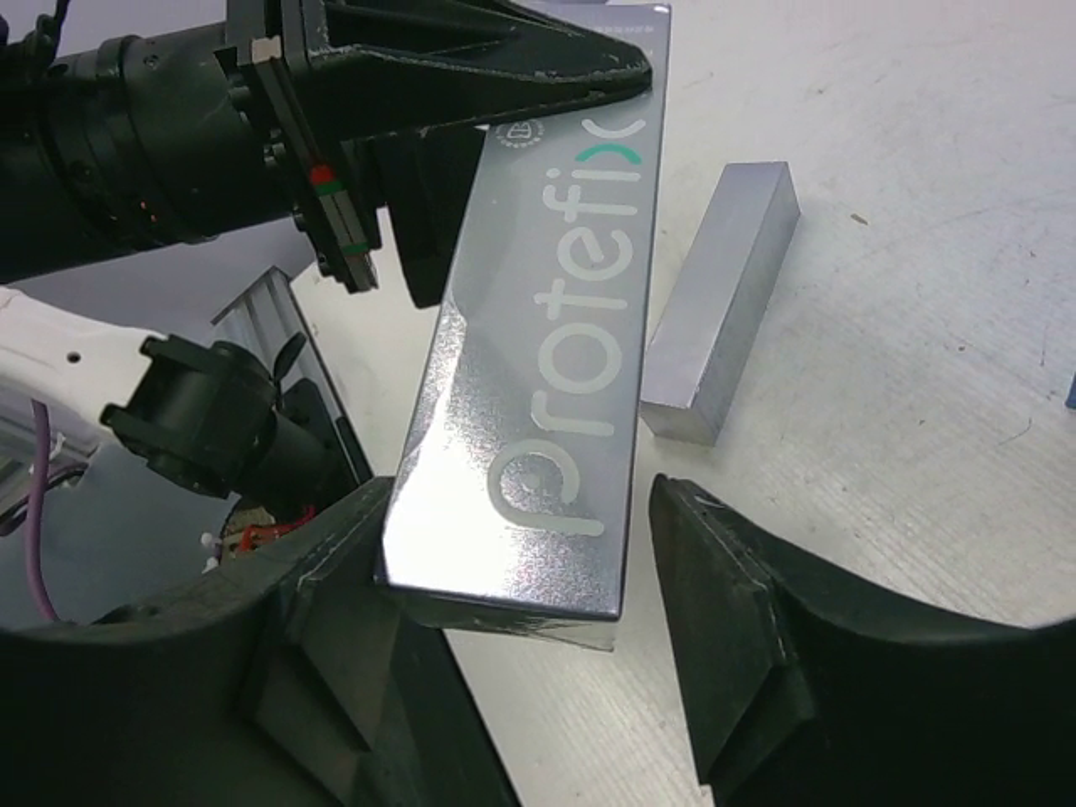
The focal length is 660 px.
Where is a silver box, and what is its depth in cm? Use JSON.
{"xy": [703, 337], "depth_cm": 34.9}
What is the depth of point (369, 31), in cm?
17.2
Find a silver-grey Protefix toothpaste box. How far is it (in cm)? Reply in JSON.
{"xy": [506, 528], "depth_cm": 11.7}
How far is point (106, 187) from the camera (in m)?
0.183
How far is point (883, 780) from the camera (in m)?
0.060
